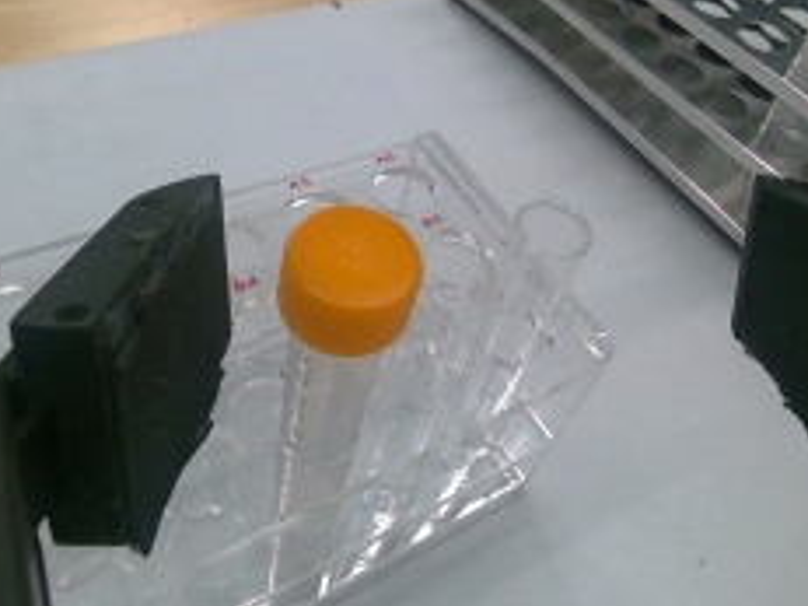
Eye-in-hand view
Teleop here, how wide is the orange cap at (351,257) so I can set the jaws? [cm] Just the number.
1.9

